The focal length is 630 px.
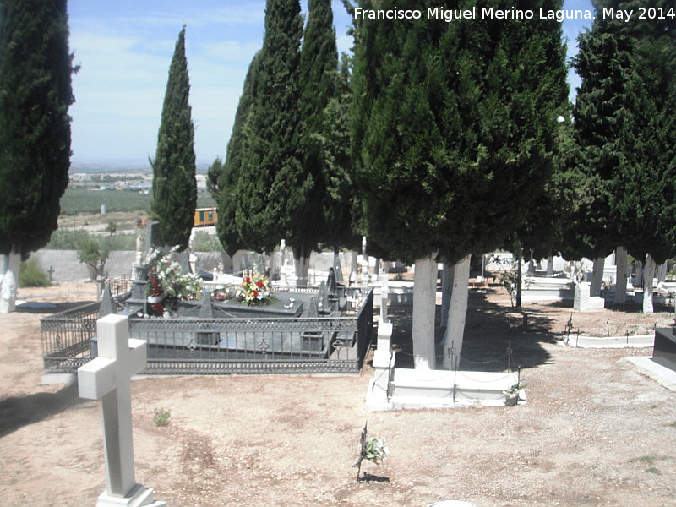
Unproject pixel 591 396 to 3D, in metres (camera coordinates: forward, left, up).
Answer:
(8.55, -3.45, -1.94)

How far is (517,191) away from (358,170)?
7.96 ft

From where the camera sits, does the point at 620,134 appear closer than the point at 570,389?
No

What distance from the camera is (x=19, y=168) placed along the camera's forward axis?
1545cm

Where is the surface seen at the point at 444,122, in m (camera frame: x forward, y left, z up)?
(9.01, -1.52, 1.87)

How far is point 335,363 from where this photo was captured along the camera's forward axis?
10.7 m

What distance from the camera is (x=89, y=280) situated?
2525 centimetres

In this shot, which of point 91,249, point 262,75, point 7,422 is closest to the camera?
point 7,422

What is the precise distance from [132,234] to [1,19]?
2678 cm

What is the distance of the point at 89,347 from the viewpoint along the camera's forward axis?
11523mm

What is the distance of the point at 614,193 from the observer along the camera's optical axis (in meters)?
17.8

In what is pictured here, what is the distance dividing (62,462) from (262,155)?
14397mm

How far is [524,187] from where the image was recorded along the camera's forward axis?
31.1ft

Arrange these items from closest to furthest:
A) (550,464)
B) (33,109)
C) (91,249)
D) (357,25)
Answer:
(550,464) < (357,25) < (33,109) < (91,249)

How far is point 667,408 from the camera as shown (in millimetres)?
7648

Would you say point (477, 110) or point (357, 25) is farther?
point (357, 25)

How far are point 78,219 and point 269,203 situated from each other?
183 feet

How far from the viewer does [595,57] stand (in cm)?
1809

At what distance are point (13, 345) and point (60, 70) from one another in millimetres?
7166

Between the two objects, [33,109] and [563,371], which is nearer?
[563,371]

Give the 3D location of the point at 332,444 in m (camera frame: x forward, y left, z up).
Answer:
(7.34, 0.06, -2.23)

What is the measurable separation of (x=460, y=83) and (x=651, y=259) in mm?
12312

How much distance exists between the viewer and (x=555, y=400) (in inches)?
333
